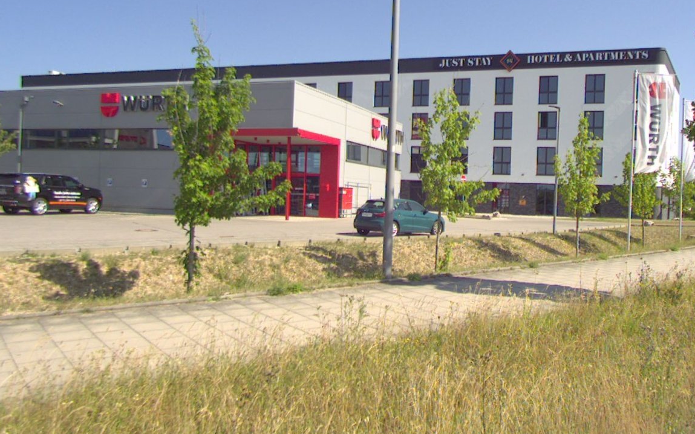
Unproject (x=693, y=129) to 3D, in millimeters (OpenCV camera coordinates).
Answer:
(5015, -1224, 8246)

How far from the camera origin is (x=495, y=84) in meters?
55.0

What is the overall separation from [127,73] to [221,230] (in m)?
56.6

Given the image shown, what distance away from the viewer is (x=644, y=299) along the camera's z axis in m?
7.64

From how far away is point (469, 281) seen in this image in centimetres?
942

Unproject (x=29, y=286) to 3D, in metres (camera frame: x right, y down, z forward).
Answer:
(-6.52, 1.37, 13.15)

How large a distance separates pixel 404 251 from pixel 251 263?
5.54 m

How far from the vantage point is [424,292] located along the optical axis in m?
8.37

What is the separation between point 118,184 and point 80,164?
2.88 m

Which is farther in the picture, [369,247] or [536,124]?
[536,124]

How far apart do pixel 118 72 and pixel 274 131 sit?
51054mm

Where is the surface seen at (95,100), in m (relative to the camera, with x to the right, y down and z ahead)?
(-14.06, -6.35, 35.13)

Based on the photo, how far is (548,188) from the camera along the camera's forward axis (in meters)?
53.3

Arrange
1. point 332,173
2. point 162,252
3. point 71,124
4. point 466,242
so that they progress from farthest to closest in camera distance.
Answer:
point 71,124 → point 332,173 → point 466,242 → point 162,252

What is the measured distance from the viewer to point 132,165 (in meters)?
34.1

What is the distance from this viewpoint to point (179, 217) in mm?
12384

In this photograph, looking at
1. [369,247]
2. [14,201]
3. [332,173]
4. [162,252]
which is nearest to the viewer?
[162,252]

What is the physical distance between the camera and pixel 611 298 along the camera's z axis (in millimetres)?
7591

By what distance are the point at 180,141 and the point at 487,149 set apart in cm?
4640

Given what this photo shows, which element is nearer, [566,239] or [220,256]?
[220,256]

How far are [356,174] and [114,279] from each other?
956 inches

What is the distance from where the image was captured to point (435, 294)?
8.34 metres

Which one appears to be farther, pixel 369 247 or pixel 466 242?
pixel 466 242
